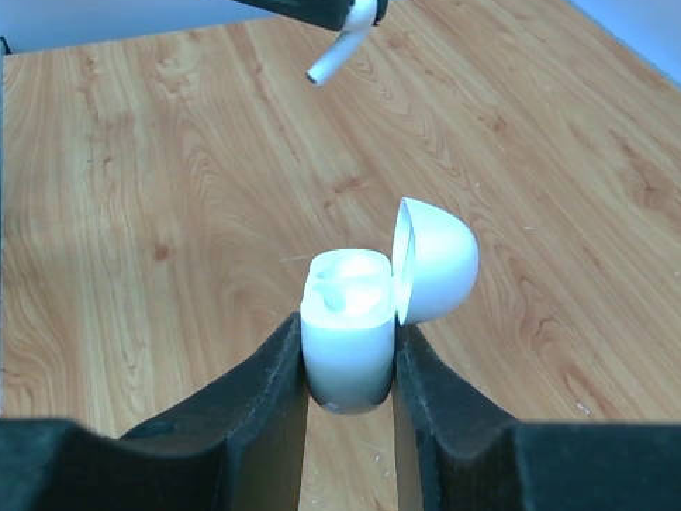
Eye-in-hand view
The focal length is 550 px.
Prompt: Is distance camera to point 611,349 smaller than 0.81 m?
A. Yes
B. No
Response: A

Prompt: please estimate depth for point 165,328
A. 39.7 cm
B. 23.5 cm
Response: A

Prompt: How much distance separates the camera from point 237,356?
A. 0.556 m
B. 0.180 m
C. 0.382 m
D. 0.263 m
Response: C

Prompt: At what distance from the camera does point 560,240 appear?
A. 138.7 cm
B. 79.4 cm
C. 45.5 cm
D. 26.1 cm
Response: C

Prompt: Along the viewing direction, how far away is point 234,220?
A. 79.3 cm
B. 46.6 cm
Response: B

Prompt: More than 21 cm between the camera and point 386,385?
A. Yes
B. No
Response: B

